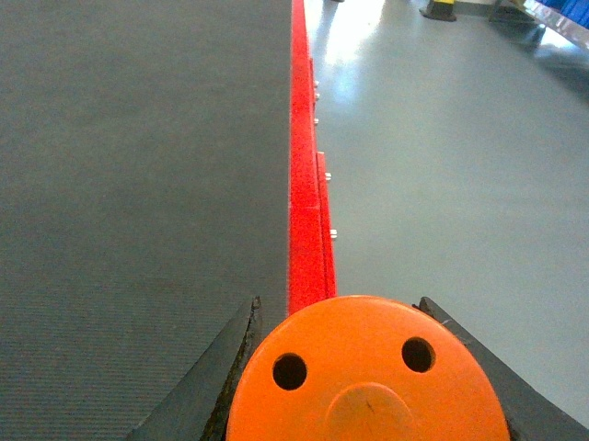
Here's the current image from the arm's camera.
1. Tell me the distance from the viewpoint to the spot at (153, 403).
About 22.6cm.
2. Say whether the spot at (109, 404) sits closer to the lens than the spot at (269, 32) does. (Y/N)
Y.
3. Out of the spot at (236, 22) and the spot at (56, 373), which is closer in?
The spot at (56, 373).
